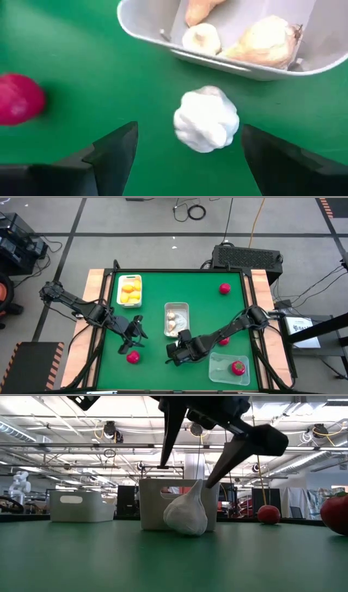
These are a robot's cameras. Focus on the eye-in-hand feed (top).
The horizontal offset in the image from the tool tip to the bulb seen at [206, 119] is 14 millimeters to the right.
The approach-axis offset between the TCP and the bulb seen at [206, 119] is 26 millimeters.
